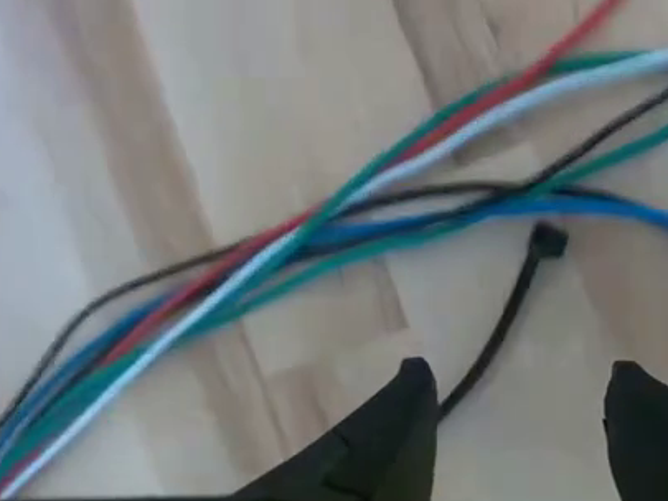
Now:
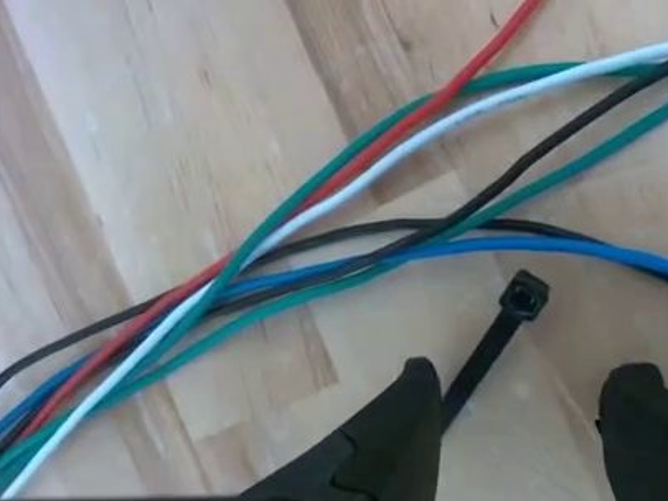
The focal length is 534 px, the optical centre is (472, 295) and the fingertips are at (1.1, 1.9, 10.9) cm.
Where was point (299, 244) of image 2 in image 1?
[382, 200]
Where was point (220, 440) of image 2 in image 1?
[291, 380]
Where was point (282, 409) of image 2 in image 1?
[351, 352]
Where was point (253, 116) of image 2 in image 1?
[349, 87]
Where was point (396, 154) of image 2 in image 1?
[477, 124]
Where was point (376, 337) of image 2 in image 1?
[447, 287]
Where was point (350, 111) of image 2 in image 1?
[438, 85]
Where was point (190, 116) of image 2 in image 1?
[288, 80]
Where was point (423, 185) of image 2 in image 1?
[499, 153]
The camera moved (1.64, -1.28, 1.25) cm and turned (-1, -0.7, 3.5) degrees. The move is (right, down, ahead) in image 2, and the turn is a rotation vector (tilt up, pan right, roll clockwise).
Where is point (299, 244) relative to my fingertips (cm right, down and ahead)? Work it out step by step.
Same point in image 1: (382, 200)
Lens distortion: small
With the camera's turn undone = (382, 200) rotated by (1, 0.7, -3.5) degrees = (383, 196)
Shift in x = 383 - 299 = 84 px
Pixels from centre = 383 - 472 = -89 px
Depth = (focal length * move right - pixels from centre * move ahead) / shift = (534 * 1.64 - (-89) * 1.25) / 84 = (875.76 - (-111.25)) / 84 = 987.01 / 84 = 11.8 cm
Right of the camera = (x - centre x) * depth / focal length = (299 - 472) * 11.8 / 534 = -3.8 cm
Down from the camera = (y - centre y) * depth / focal length = (244 - 295) * 11.8 / 534 = -1.1 cm
From the fingertips = (right, down, depth) - fingertips = (-3.8, -1.1, 11.8) - (1.1, 1.9, 10.9) = (-4.9, -3.0, 0.9) cm
If I closed now, would that point be between the fingertips? no
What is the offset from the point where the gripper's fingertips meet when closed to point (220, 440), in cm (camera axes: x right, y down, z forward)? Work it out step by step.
Same point in image 1: (291, 380)
Lens distortion: small
With the camera's turn undone = (291, 380) rotated by (1, 0.7, -3.5) degrees = (304, 381)
Shift in x = 304 - 220 = 84 px
Pixels from centre = 304 - 472 = -168 px
Depth = (focal length * move right - pixels from centre * move ahead) / shift = (534 * 1.64 - (-168) * 1.25) / 84 = (875.76 - (-210)) / 84 = 1085.76 / 84 = 12.9 cm
Right of the camera = (x - centre x) * depth / focal length = (220 - 472) * 12.9 / 534 = -6.1 cm
Down from the camera = (y - centre y) * depth / focal length = (440 - 295) * 12.9 / 534 = 3.5 cm
From the fingertips = (right, down, depth) - fingertips = (-6.1, 3.5, 12.9) - (1.1, 1.9, 10.9) = (-7.2, 1.6, 2.0) cm
If I closed now, would that point be between the fingertips? no
